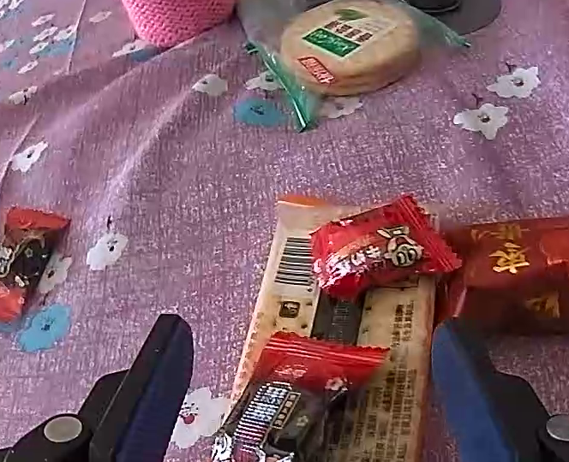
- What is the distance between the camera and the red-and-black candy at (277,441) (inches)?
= 4.8
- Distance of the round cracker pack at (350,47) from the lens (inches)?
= 10.2
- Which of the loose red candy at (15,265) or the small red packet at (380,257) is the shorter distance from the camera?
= small red packet
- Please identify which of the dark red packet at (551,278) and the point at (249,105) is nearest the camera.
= dark red packet at (551,278)
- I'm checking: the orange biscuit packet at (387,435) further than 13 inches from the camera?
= No
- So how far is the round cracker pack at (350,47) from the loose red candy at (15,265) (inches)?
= 7.9
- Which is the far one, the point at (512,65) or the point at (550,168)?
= point at (512,65)
